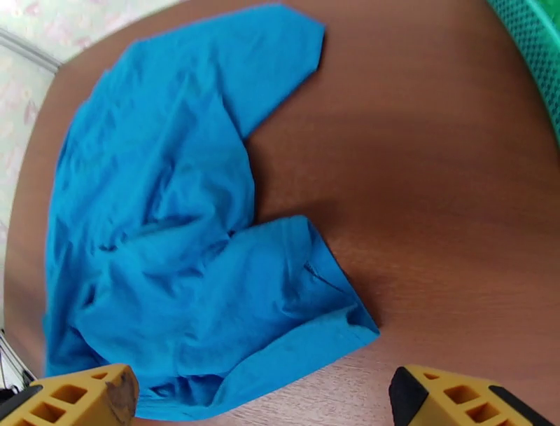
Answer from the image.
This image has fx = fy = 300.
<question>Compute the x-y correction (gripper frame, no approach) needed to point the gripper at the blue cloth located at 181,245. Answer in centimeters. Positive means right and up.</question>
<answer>-7.9, -3.6</answer>
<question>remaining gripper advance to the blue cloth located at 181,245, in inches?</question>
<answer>6.0</answer>
